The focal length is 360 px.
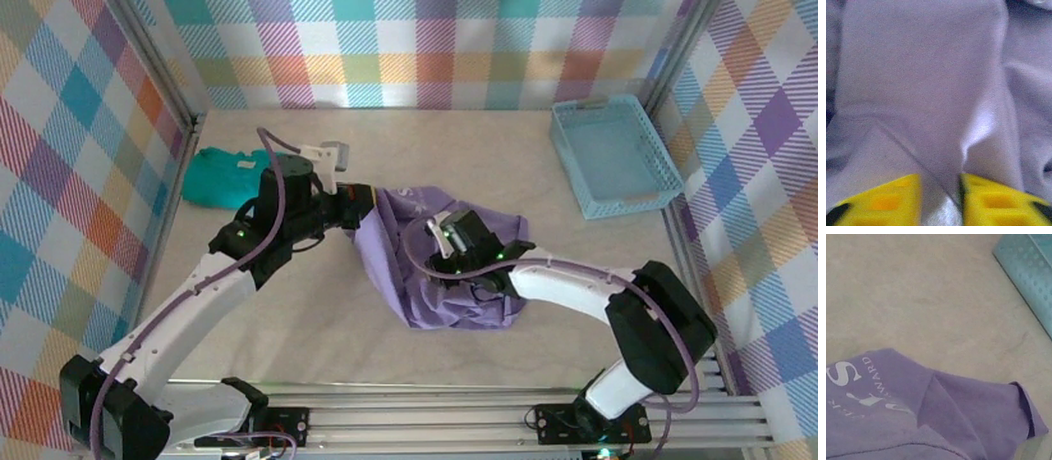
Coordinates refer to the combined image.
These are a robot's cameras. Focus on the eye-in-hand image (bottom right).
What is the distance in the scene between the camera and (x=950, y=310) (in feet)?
1.699

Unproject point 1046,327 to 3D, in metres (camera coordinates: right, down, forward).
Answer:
(0.179, -0.032, 0.589)

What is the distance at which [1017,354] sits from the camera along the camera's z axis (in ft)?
1.751

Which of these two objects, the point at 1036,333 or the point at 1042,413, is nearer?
the point at 1042,413

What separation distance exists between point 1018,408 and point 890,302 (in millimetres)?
216

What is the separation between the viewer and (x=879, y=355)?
0.368 metres

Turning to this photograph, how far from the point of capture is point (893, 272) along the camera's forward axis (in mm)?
508

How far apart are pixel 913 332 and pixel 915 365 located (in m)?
0.082

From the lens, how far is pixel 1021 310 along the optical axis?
0.596 m

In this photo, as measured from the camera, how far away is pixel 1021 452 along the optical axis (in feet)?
0.720

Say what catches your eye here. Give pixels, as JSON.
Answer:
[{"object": "purple t-shirt", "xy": [868, 425]}]

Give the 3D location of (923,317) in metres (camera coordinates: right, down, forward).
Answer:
(-0.020, -0.038, 0.488)

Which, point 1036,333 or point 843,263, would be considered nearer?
point 843,263

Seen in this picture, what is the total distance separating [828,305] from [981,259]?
0.292 meters

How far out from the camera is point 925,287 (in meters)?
0.520

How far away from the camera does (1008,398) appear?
46.2cm

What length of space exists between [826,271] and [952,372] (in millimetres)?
198
